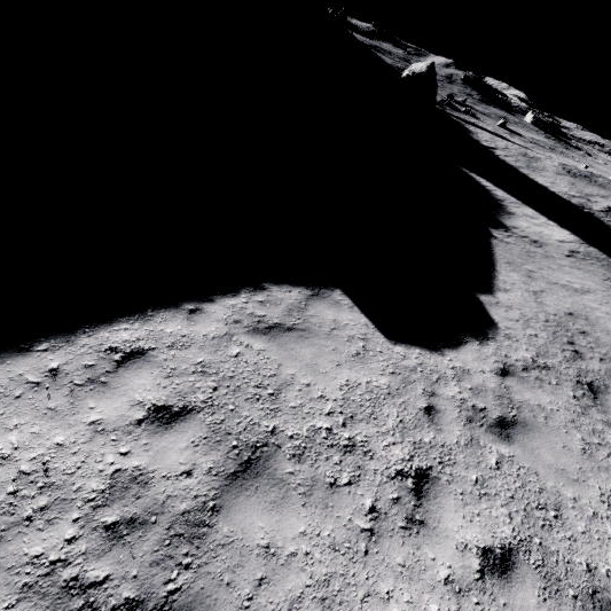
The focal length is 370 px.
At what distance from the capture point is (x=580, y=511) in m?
5.34

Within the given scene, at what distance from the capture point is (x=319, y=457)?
4.65 metres

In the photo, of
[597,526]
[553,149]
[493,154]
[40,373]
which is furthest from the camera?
[553,149]

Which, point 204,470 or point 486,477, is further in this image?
point 486,477

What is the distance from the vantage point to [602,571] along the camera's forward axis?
4.69 metres

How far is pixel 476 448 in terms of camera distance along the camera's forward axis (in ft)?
18.5

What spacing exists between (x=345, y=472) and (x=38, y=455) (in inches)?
131

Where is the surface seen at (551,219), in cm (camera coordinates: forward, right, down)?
(1888, 1259, -442)

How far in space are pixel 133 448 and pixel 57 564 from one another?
1.10 m

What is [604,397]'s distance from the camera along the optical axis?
26.5ft

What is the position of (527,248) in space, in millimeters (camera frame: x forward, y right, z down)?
(15128, 9074, -2362)

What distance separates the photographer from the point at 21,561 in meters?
3.05

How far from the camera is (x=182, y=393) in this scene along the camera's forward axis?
4.75 meters

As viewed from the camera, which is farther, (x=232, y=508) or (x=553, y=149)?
(x=553, y=149)

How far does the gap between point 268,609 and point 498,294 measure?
985 cm

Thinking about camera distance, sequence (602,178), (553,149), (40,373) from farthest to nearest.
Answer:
(553,149) → (602,178) → (40,373)

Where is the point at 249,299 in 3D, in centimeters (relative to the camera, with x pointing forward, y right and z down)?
(679, -106, -11)

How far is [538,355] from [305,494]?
691 centimetres

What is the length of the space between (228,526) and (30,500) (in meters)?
1.83

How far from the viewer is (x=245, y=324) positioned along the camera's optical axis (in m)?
6.20

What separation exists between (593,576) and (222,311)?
5.99m

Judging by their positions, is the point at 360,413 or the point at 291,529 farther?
the point at 360,413

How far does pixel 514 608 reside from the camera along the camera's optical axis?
400 centimetres
